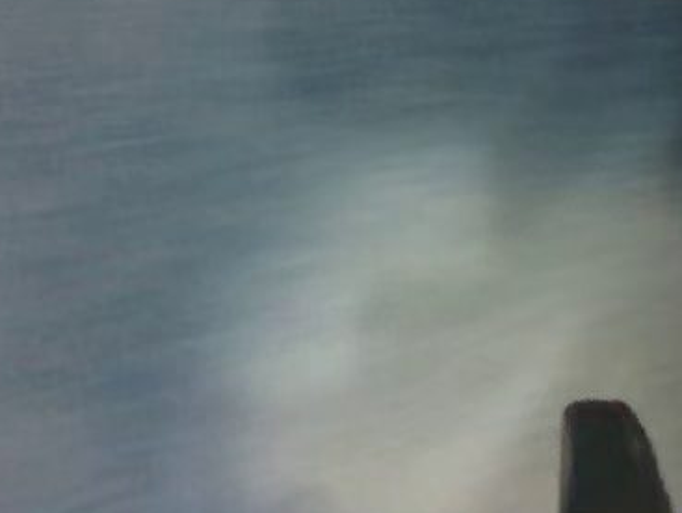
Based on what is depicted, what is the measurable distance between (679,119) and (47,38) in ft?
0.359

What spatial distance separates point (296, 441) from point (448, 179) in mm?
52

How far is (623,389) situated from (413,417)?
0.036 metres

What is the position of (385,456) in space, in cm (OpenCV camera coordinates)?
(0.8, 3.4, 19.5)

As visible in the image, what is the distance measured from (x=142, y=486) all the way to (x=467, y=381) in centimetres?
6.0

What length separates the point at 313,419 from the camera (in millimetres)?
198

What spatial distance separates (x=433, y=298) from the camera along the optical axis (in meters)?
0.193

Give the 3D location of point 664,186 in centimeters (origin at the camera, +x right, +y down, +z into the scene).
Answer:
(5.4, -1.2, 18.6)

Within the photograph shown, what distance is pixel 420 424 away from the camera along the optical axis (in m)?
0.194

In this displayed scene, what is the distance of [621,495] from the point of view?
102 millimetres

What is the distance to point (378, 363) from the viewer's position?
195mm

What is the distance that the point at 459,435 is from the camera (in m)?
0.193

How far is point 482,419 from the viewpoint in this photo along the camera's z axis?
192 millimetres

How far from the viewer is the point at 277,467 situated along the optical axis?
0.199m

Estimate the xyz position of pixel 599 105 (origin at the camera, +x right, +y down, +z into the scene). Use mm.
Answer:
(43, -25, 188)

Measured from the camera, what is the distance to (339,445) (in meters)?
0.197

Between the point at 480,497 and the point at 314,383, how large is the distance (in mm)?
34

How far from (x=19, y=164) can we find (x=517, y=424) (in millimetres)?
98
